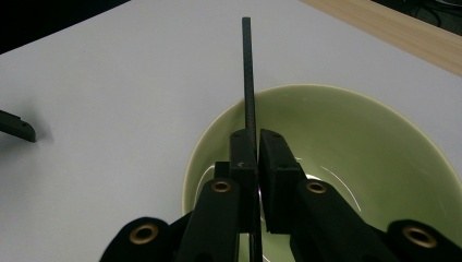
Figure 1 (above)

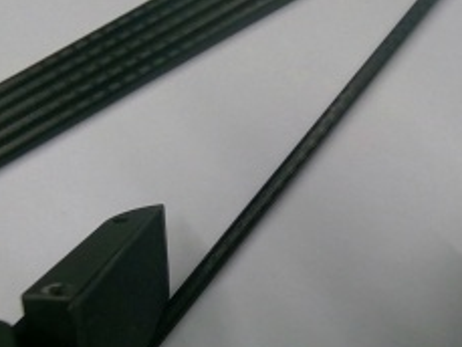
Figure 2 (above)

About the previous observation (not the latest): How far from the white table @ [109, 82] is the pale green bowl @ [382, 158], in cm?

26.5

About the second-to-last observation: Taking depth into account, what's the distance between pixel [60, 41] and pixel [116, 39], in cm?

8.2

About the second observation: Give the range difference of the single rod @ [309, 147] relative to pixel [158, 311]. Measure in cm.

3.3

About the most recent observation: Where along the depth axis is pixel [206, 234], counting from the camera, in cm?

11.1

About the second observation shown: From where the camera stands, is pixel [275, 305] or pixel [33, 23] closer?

pixel [275, 305]

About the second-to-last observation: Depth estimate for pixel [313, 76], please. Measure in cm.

23.8

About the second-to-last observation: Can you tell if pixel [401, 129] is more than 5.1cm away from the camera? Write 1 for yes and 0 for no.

1

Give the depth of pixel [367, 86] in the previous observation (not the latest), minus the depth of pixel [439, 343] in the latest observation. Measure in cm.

13.9

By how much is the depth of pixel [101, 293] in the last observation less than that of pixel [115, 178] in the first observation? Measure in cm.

12.8

